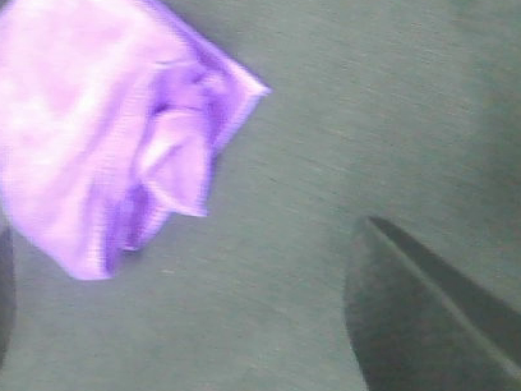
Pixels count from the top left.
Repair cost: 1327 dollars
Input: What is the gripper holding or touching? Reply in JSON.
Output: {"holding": null, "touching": null}
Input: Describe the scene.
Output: A crumpled purple-pink cloth lies on a plain dark grey-green surface, in the upper left of the view. A dark, blurry shape, probably part of the gripper, comes in at the lower right, and another dark edge shows at the far left. The rest of the surface looks empty.
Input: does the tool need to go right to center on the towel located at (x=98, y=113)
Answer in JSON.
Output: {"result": false}
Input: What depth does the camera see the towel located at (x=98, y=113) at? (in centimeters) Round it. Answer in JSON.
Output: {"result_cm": 36}
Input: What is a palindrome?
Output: A palindrome is a word or phrase that reads the same backwards as forwards, such as "level".
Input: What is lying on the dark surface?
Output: A purple-pink cloth is lying on the dark surface.
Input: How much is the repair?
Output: 1327 dollars
